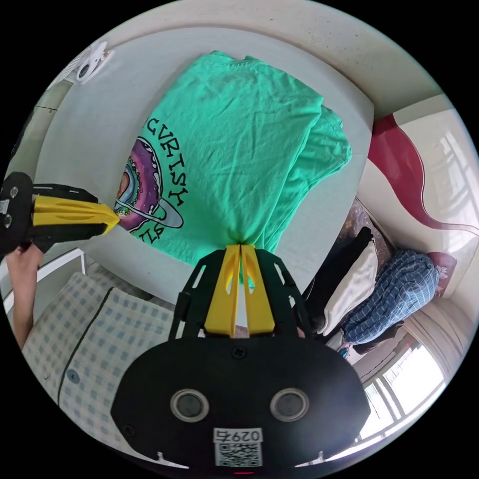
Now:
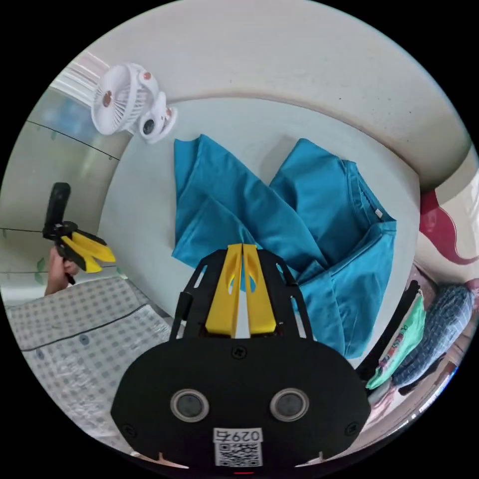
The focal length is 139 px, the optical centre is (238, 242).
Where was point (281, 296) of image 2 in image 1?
on the gripper
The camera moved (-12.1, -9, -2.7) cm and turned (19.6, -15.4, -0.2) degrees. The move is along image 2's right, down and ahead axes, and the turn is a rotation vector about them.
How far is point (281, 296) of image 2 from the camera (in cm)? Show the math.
Match in image 1: it moves with the camera, so can't triangulate
Estimated depth ~ 7.2 cm
